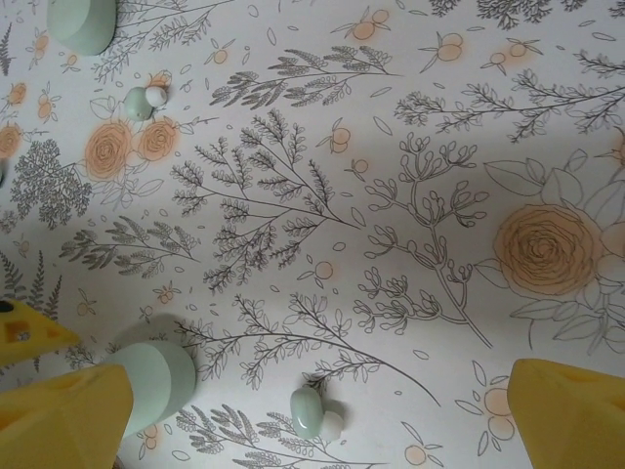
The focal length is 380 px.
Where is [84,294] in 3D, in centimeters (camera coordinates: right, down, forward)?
(-14.5, 3.8, 23.8)

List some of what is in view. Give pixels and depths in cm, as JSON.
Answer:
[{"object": "earbud", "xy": [315, 409], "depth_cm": 16.9}]

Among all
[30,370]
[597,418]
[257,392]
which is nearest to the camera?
[597,418]

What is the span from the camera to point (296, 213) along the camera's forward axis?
0.199 metres

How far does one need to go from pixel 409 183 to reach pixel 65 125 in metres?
0.247

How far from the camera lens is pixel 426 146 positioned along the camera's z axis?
0.182m

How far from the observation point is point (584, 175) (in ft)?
0.517

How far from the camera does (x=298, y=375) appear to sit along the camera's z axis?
18.4 cm

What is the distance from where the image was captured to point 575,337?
149 millimetres

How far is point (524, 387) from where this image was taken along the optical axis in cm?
8.8

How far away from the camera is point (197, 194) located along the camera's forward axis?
222mm

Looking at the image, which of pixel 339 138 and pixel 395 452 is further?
pixel 339 138

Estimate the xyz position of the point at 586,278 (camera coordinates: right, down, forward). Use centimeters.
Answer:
(10.9, 1.8, 15.1)

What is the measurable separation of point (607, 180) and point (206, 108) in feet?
0.681

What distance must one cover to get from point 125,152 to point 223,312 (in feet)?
0.419

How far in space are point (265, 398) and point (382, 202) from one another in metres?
0.112

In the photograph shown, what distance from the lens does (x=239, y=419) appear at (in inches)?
7.47

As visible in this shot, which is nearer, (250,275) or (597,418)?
(597,418)
